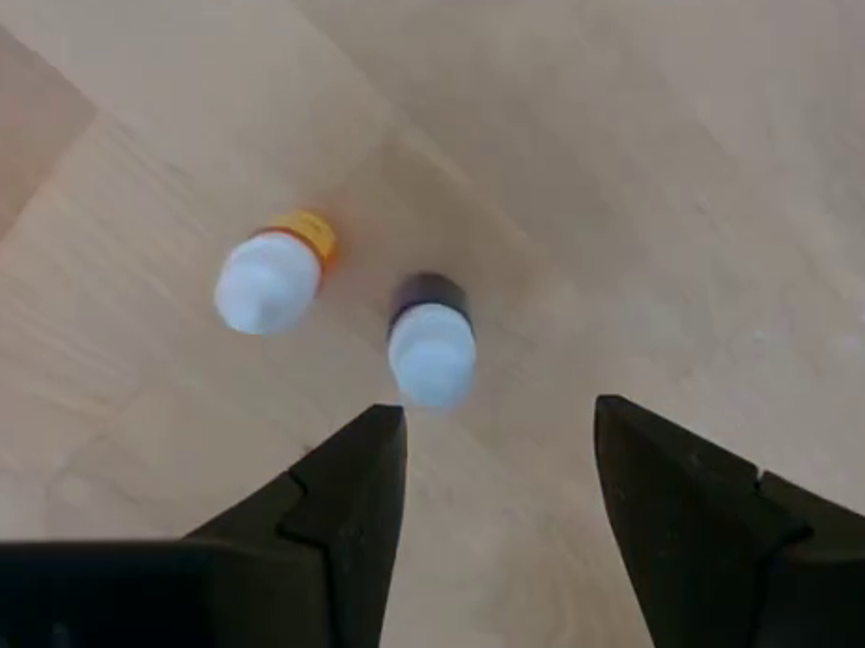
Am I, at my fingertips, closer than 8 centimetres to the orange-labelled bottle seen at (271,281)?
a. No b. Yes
b
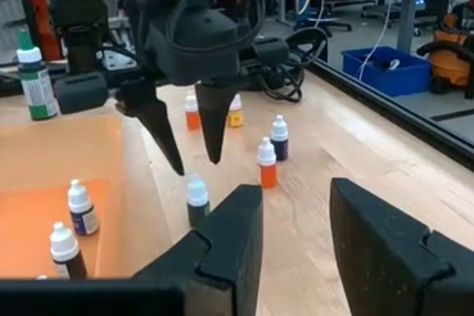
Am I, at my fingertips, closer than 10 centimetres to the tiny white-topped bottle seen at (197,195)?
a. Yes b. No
b
